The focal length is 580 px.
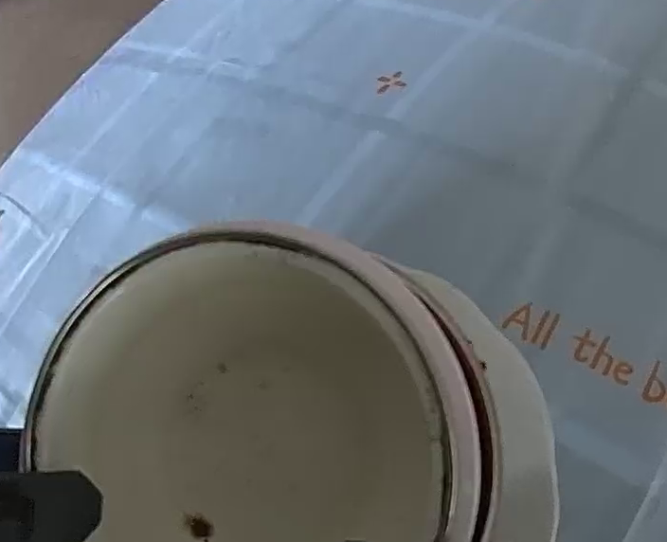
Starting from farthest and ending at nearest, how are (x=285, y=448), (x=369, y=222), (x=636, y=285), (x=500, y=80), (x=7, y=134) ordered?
1. (x=7, y=134)
2. (x=500, y=80)
3. (x=369, y=222)
4. (x=636, y=285)
5. (x=285, y=448)

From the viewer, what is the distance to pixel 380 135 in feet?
1.025

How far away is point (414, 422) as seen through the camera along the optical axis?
0.137m

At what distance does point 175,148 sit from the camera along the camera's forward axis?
1.174ft

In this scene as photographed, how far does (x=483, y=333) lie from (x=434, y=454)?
85 millimetres

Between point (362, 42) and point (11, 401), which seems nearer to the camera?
point (11, 401)

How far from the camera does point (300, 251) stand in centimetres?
13.5

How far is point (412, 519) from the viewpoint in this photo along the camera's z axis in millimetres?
131

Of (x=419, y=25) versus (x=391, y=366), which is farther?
(x=419, y=25)

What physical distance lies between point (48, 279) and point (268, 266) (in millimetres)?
254

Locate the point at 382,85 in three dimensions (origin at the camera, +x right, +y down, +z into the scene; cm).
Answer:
(2.5, -11.2, 33.5)

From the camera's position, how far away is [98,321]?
13.9cm

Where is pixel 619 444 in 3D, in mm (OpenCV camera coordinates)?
(109, 63, 195)

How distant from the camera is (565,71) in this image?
0.308m

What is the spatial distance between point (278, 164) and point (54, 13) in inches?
119.29

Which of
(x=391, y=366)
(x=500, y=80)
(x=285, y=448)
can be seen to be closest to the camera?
(x=391, y=366)

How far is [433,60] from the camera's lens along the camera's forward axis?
0.337 m

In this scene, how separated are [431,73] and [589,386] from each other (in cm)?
20.8

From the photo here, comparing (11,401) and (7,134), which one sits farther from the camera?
(7,134)

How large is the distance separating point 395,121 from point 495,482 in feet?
0.786

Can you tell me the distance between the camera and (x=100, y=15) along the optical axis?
7.727 ft

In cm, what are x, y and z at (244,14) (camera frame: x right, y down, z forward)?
(-7.5, -20.7, 42.9)

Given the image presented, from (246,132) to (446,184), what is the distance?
0.430ft
